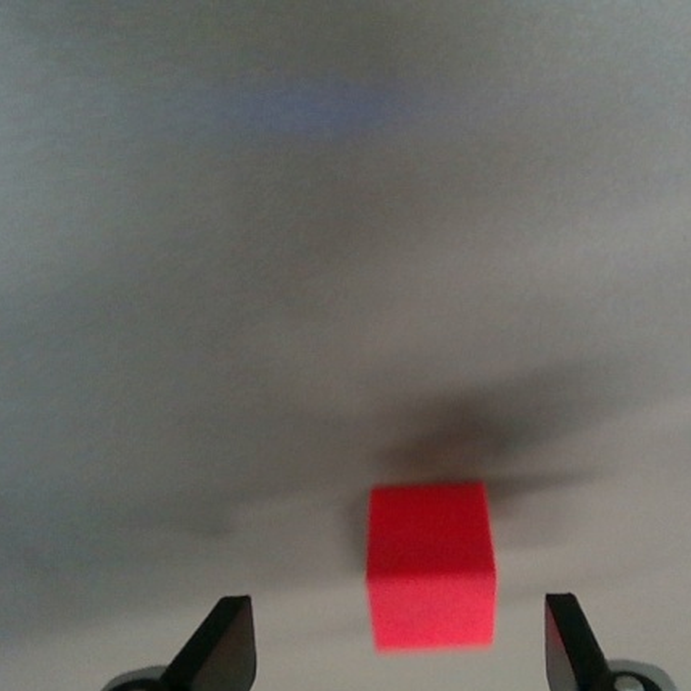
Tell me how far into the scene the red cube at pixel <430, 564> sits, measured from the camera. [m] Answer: around 0.165m
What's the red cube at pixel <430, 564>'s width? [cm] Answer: around 3.4cm
